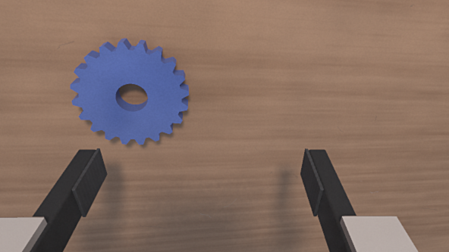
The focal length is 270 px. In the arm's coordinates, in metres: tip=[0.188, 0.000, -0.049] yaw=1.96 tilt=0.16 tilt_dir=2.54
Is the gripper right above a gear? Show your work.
Gear: at (130, 70)
Going straight down, the gripper lands at: (200, 121)
Error right in the picture ≈ -0.034 m
Error up in the picture ≈ 0.036 m
Picture right, in the arm's axes = (cos(yaw), sin(yaw)) = (cos(1.96), sin(1.96)) = (-0.379, 0.925)
Picture up, in the arm's axes = (-sin(yaw), cos(yaw)) = (-0.925, -0.379)
Move = error right · picture right + error up · picture up = -0.034 · (-0.379, 0.925) + 0.036 · (-0.925, -0.379) = (-0.020, -0.045) m
New position = tip + move = (0.188, 0.000) + (-0.020, -0.045) = (0.168, -0.045) m
Distance to move = √((-0.020)² + (-0.045)²) = 0.049 m
Lined up (within 0.02 m)? 0.049 ≥ 0.02, so no
